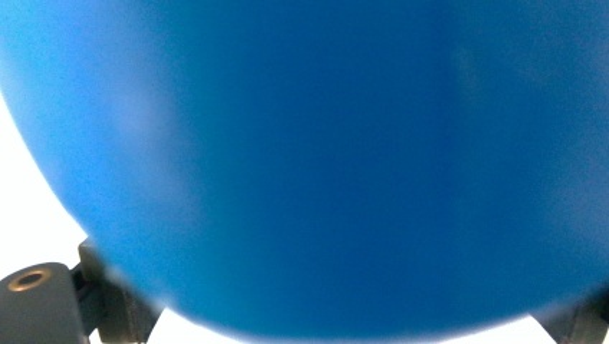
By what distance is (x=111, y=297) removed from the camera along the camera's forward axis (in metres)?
0.069
